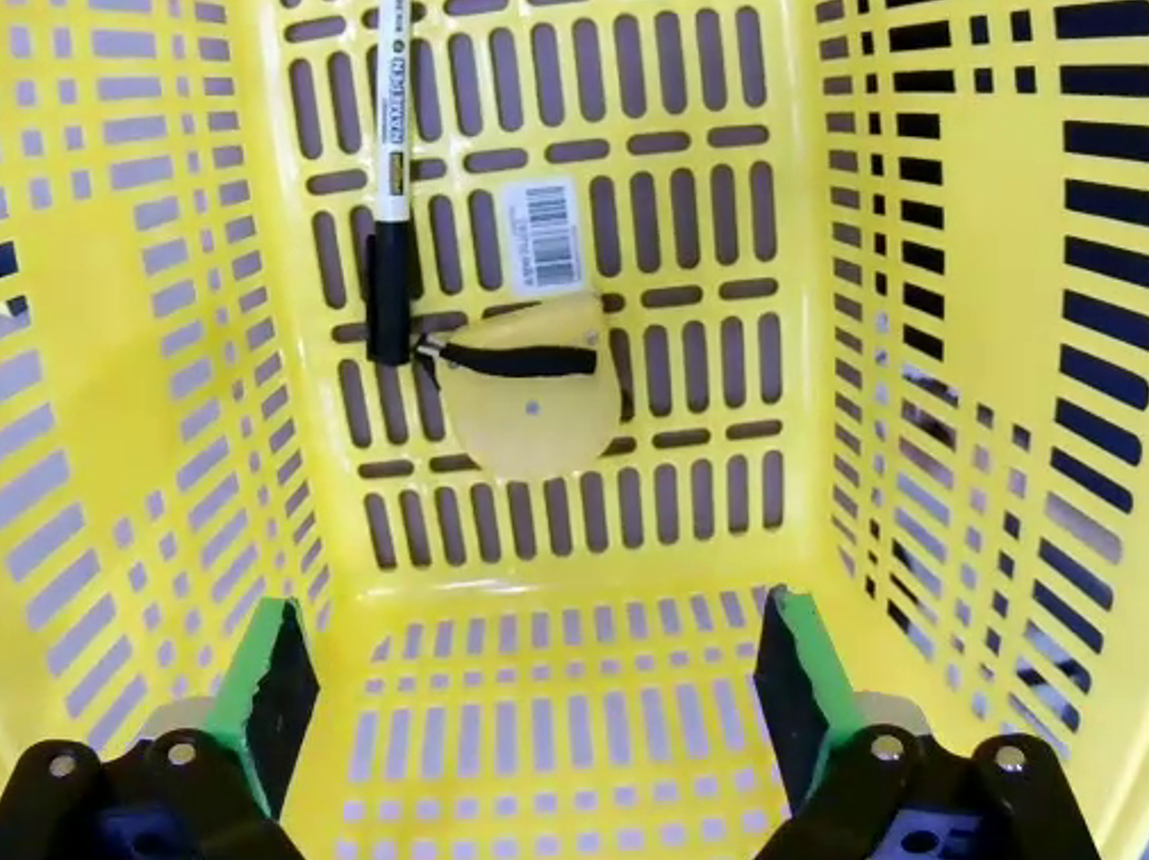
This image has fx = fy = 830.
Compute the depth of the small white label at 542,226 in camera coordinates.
Close to 10.9 inches.
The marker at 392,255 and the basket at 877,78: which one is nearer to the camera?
The basket is closest.
